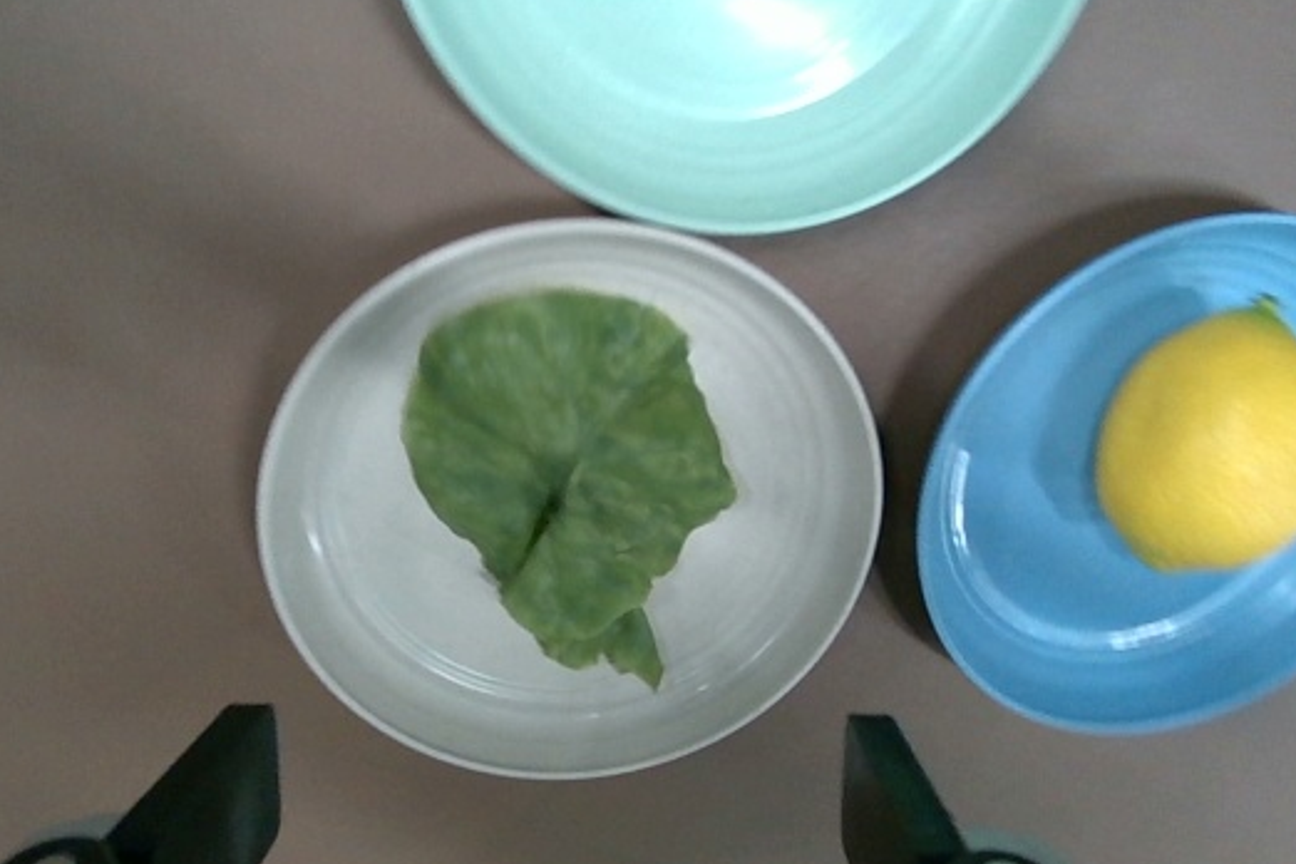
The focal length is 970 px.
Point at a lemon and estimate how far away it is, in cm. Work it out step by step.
Location: (1220, 445)
Edge pixels: (1153, 349), (1284, 545)
Size in pixels = √((1284 - 1153)² + (545 - 349)²) = 236 px
Physical size ≈ 7.4 cm
Distance = focal length × physical size / size in pixels = 970 × 7.4 / 236 = 30.4 cm
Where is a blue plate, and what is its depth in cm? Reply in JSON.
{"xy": [1088, 639], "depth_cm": 36.2}
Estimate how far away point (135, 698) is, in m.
0.33
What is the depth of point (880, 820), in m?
0.13
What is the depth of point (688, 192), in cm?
27.4
